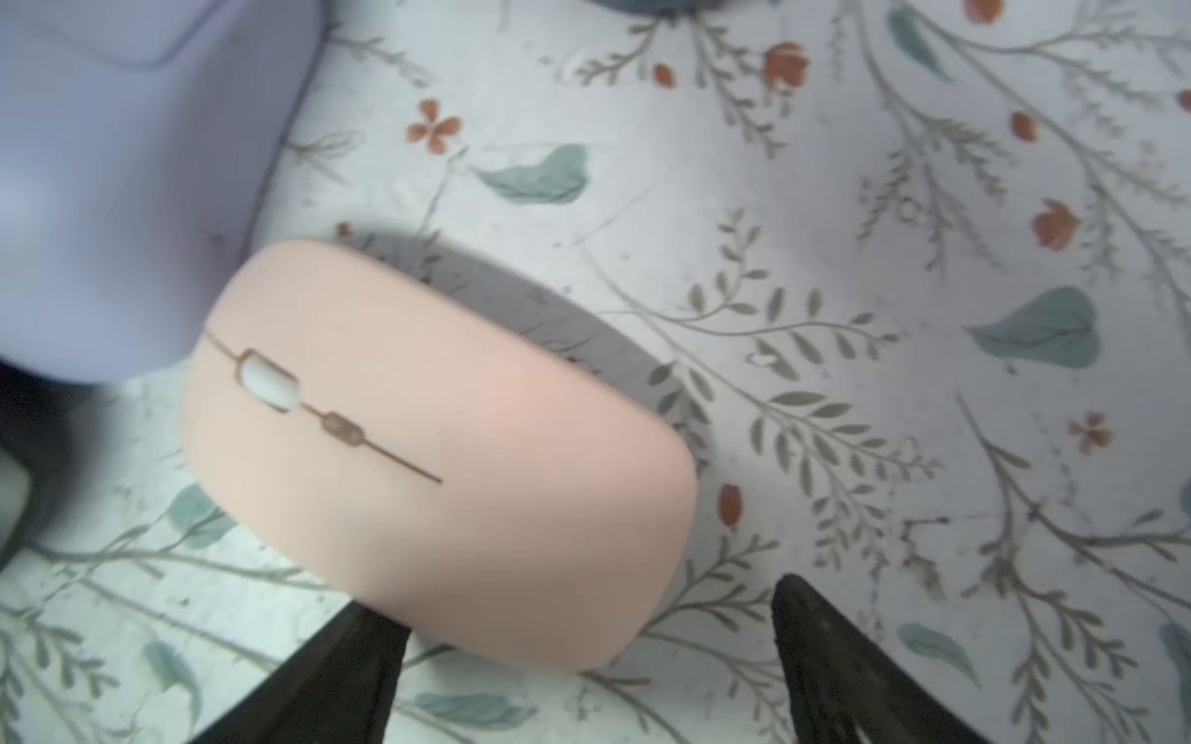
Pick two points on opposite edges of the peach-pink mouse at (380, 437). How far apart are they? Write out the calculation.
Real size: about 10.6 cm
Opposite edges: (199, 341), (665, 589)
Apparent size = sqrt((665 - 199)^2 + (589 - 341)^2) = 528 px
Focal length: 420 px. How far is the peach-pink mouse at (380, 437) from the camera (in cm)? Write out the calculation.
Depth = focal length * real size / apparent size = 420 * 10.6 / 528 = 8.4 cm
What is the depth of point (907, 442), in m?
0.105
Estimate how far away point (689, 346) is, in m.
0.104
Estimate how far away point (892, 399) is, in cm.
10.5
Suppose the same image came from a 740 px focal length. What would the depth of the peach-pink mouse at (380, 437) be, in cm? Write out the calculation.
Depth = focal length * real size / apparent size = 740 * 10.6 / 528 = 14.9 cm
